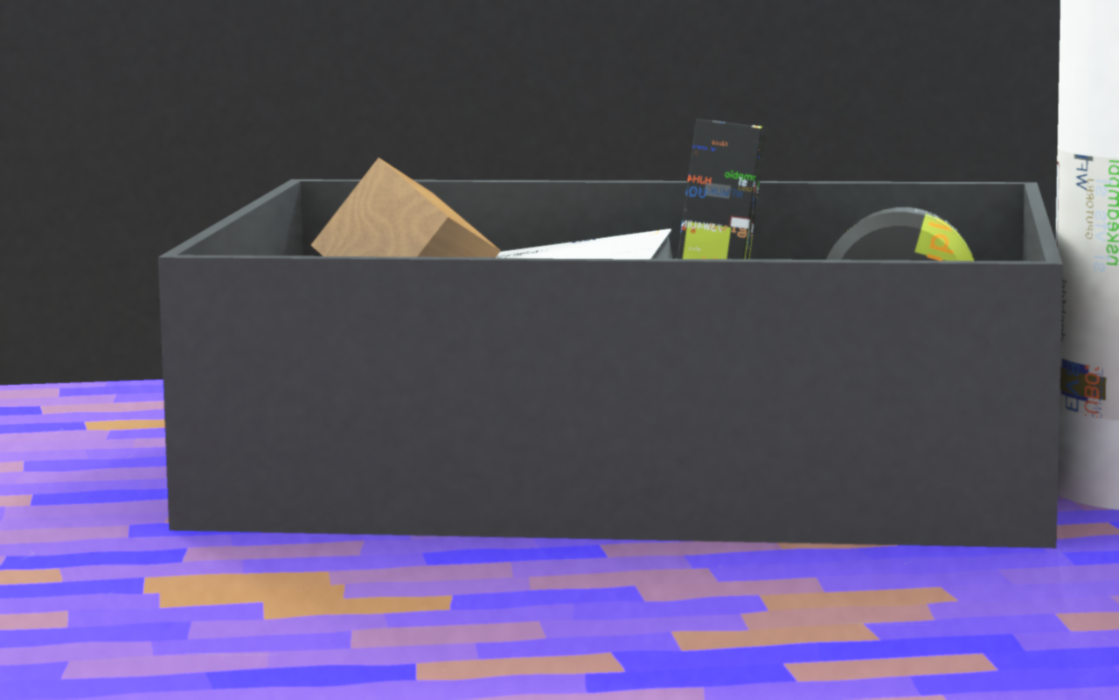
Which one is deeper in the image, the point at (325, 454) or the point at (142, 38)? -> The point at (142, 38)
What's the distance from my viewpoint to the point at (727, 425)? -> 118.0 cm
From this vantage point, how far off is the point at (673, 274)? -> 117.1 cm
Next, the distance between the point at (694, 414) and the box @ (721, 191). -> 16.1 cm
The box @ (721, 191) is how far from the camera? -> 130.6 cm
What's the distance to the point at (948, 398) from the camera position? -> 116.7 cm
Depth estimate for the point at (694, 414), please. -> 118.1 cm
